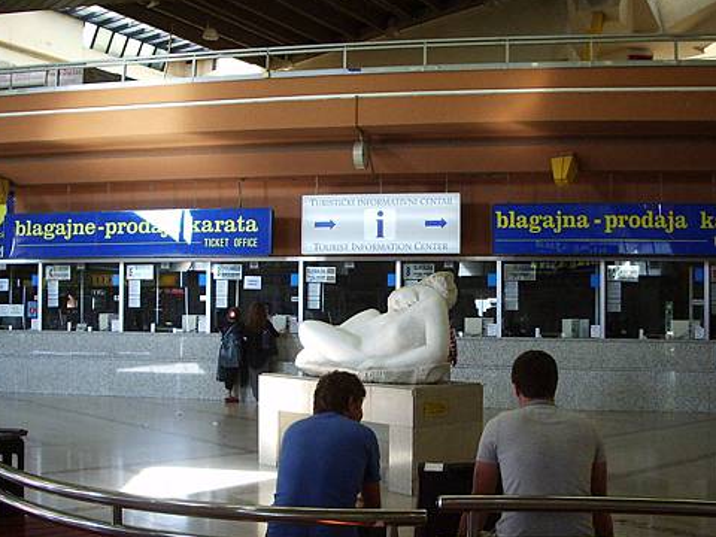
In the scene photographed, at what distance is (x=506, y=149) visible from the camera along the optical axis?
44.6ft

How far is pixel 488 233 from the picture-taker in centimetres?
1405

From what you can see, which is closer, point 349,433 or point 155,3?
point 349,433

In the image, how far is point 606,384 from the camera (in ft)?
43.8

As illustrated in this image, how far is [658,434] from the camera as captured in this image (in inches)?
424

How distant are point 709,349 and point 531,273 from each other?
2.78 meters

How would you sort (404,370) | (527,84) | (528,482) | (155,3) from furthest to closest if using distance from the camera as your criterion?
(155,3)
(527,84)
(404,370)
(528,482)

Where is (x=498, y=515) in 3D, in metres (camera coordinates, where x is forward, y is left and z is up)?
(4.35, -0.67, -1.17)

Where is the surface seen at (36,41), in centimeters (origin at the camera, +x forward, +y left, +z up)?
(2719, 935, 662)

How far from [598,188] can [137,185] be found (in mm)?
7570

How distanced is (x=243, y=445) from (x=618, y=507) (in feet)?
23.9

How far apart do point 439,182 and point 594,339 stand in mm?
3352

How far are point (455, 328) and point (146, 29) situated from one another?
19.0m

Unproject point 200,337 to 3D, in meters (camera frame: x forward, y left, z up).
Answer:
(14.90, 2.53, -1.12)

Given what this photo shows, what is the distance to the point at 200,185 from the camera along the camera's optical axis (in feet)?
50.5

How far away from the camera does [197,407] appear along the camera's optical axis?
1350cm

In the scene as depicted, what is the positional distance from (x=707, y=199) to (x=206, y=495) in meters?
9.32

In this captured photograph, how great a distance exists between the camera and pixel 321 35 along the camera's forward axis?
2246 cm

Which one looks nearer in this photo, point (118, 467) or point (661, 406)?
point (118, 467)

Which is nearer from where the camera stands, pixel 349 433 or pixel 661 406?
pixel 349 433

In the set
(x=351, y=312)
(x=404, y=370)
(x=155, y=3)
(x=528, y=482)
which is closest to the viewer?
(x=528, y=482)

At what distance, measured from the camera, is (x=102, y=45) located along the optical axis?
2936 cm

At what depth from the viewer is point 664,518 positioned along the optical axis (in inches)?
264
